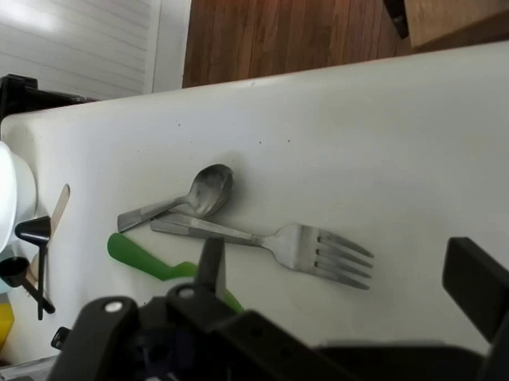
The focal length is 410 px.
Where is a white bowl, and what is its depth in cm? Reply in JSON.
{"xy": [3, 198], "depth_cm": 51.2}
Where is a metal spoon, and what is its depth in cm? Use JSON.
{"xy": [212, 189], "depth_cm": 27.0}
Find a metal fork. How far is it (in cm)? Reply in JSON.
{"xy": [292, 245], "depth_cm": 23.7}
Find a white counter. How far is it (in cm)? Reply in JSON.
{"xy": [429, 140], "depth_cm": 18.9}
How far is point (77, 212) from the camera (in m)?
0.42
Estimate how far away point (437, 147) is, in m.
0.19
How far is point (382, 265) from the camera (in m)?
0.20
